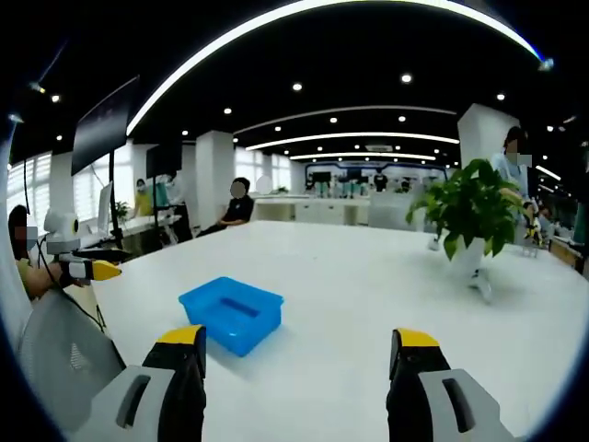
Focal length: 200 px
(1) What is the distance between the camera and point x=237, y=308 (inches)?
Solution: 14.1in
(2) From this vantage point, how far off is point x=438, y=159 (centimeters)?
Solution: 390.9cm
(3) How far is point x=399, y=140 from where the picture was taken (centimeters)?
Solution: 422.0cm
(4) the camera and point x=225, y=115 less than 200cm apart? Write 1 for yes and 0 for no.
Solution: 0
